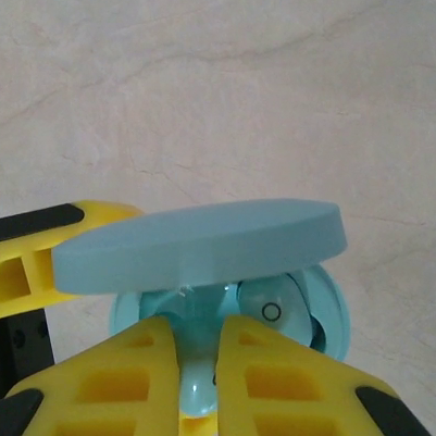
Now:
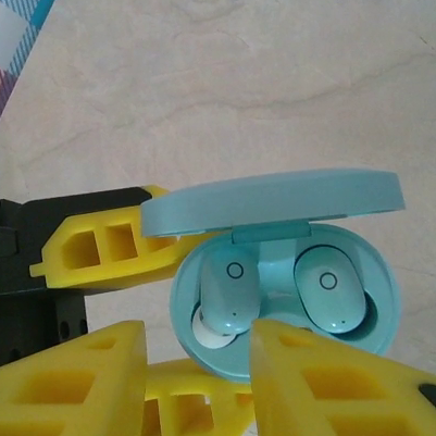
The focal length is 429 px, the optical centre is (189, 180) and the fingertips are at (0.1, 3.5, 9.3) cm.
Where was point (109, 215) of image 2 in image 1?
[37, 239]
